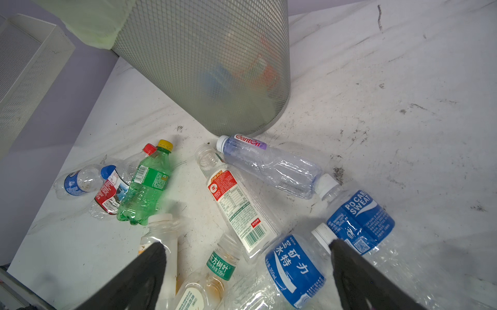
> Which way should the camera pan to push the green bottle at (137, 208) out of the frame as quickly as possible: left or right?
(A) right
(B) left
A
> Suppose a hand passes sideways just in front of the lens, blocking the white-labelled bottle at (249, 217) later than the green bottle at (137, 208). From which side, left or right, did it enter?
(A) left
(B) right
A
